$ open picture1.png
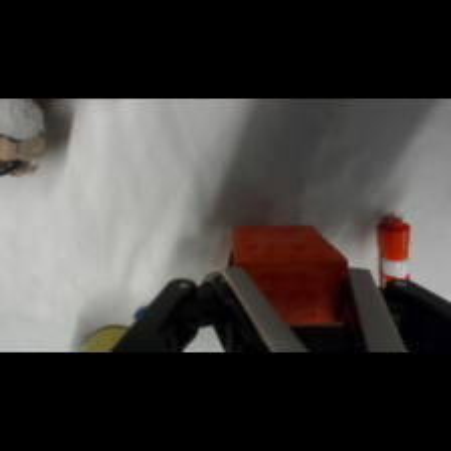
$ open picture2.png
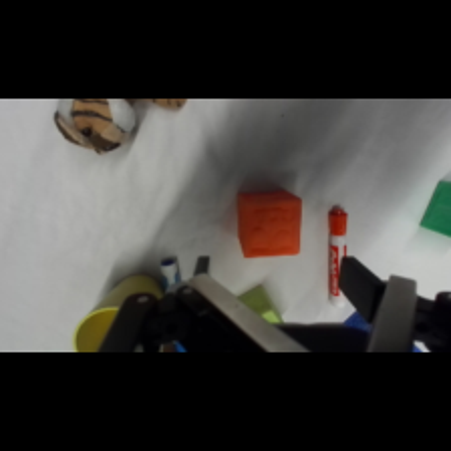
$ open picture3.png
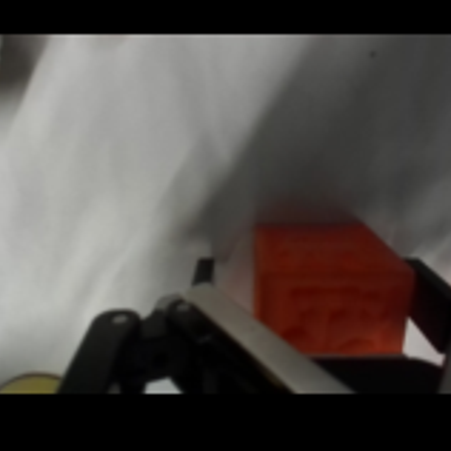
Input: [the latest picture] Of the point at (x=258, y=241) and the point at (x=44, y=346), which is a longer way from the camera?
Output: The point at (x=44, y=346)
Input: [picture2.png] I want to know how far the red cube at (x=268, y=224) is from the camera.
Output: Around 234 mm
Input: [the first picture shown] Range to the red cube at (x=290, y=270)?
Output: Around 116 mm
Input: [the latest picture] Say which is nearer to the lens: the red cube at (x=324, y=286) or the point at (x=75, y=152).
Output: The red cube at (x=324, y=286)
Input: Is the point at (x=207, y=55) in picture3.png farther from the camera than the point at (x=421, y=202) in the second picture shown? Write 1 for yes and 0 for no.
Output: 0
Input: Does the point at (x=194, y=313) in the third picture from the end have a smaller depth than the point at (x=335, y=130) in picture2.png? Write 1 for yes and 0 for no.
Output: 1
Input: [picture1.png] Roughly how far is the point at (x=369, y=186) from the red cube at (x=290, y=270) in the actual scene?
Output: Around 100 mm
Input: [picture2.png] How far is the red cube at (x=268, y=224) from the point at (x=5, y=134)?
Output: Around 277 mm
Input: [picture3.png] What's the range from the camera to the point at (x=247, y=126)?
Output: Around 156 mm
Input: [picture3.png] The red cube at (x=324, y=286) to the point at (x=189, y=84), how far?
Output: Around 103 mm
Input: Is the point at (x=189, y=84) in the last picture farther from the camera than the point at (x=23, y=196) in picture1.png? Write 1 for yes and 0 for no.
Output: 0
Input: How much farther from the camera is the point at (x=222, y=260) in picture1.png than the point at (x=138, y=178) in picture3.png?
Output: 27 mm
